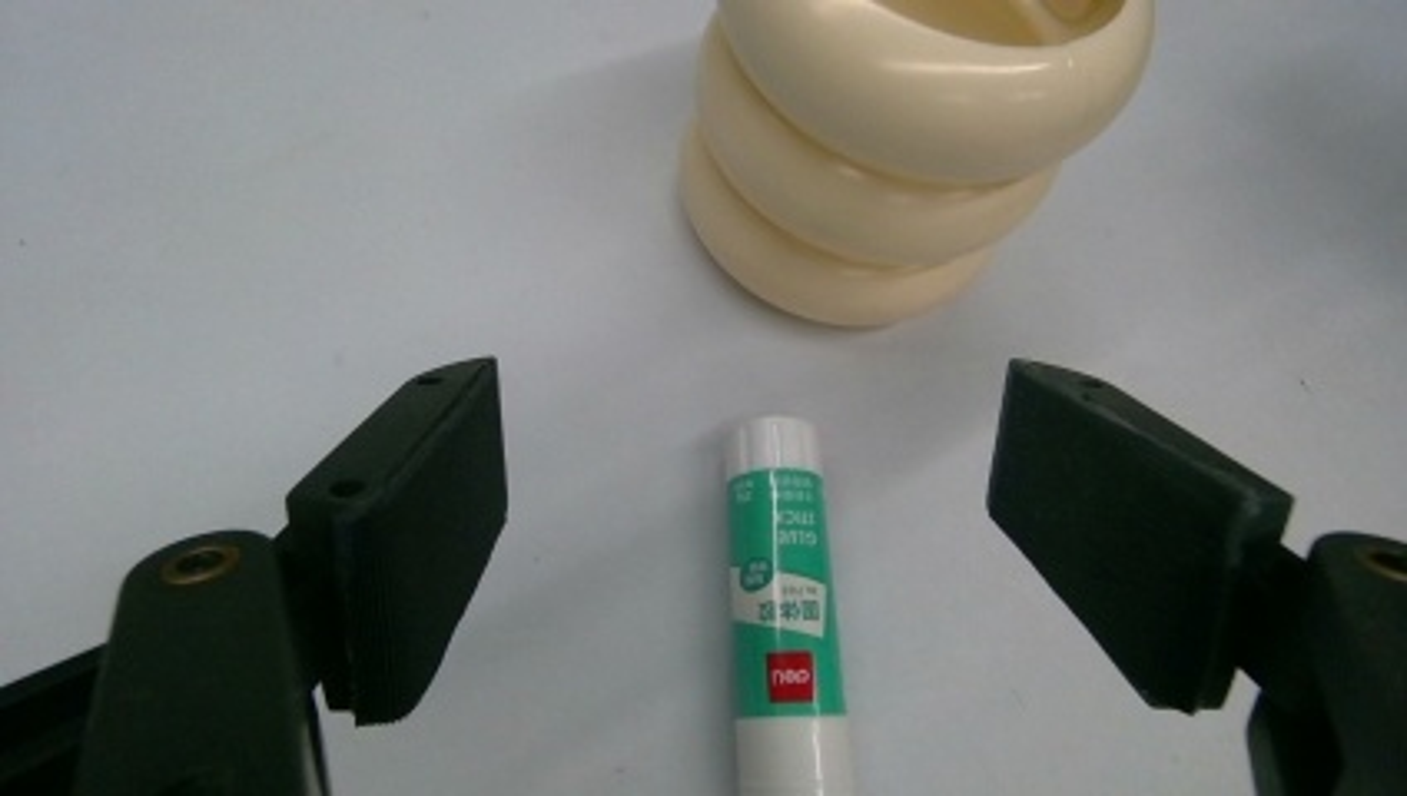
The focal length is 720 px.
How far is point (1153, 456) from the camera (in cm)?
7.8
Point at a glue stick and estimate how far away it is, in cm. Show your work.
Location: (788, 688)
Endpoints: (730, 611), (833, 605)
Apparent span = √((833 − 730)² + (611 − 605)²) = 103 px
True span ≈ 2.4 cm
Distance = focal length × true span / apparent span = 720 × 2.4 / 103 = 16.8 cm
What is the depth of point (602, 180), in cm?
23.7
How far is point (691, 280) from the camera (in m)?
0.226
